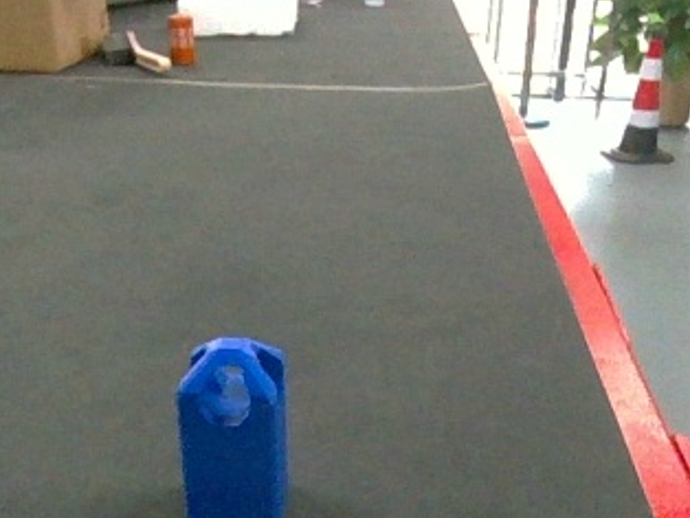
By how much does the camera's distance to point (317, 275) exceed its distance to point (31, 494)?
12in

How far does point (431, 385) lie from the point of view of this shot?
22in

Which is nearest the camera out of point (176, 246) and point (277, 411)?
Point (277, 411)

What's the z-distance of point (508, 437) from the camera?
20in

